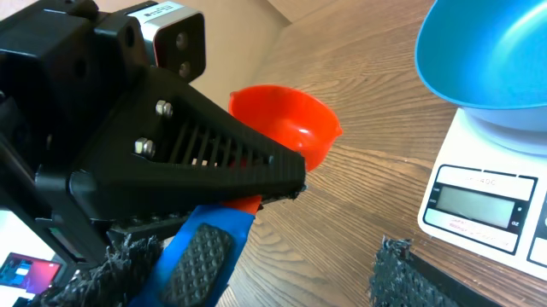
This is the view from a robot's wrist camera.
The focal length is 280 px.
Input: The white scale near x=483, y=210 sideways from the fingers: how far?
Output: right: 16.1 cm
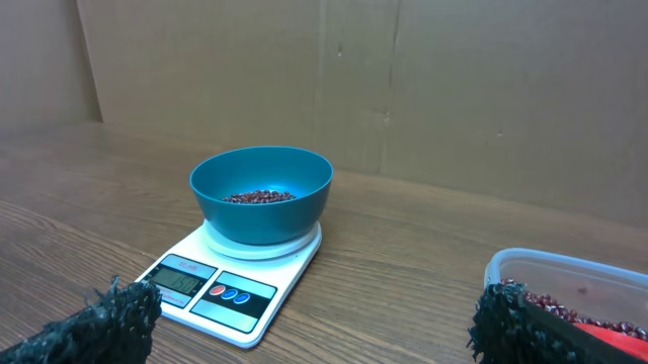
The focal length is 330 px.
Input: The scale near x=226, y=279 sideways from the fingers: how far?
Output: left: 10.1 cm
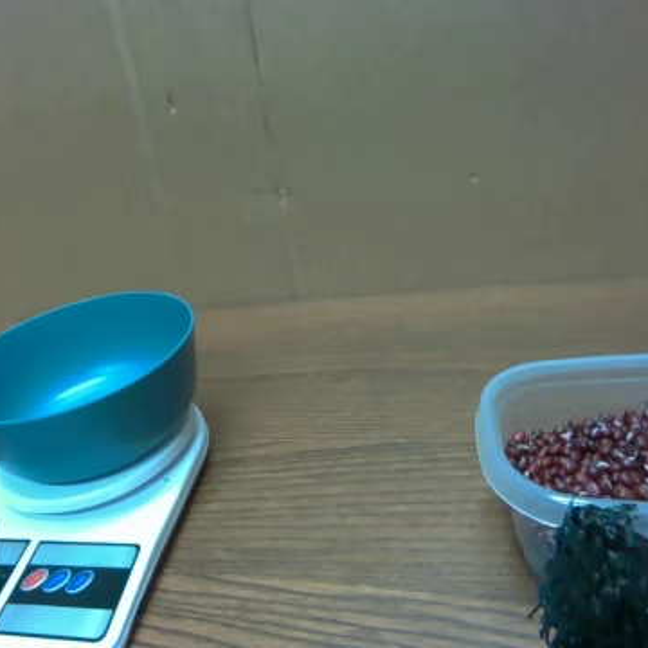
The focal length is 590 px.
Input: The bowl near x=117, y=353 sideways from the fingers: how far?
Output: left: 12.8 cm
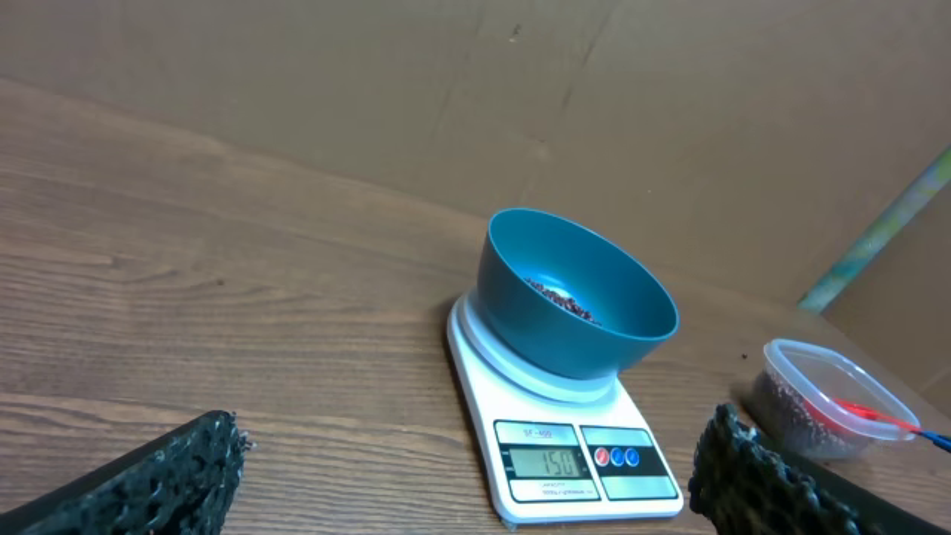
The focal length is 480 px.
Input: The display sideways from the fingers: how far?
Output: right: 3.9 cm
